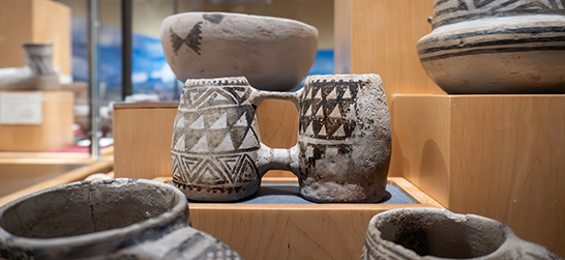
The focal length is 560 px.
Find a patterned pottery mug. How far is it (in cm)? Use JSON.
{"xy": [316, 155], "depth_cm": 57.6}
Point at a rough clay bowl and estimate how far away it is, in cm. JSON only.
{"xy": [240, 48], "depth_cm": 65.4}
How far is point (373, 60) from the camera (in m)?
0.734
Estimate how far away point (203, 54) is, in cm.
65.8
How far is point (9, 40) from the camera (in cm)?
89.3
